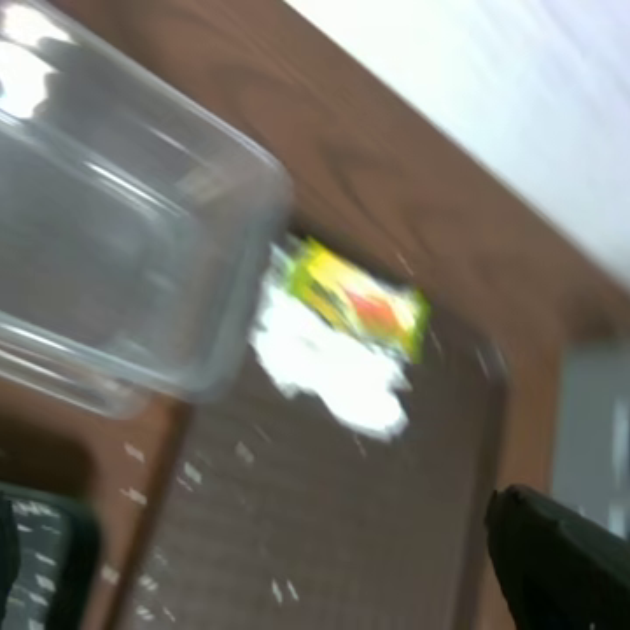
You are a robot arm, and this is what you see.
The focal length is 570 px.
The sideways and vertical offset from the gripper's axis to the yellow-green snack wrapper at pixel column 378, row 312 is 10 centimeters to the right and 12 centimeters down.
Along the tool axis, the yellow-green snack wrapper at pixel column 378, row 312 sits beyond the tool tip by 33 centimeters.
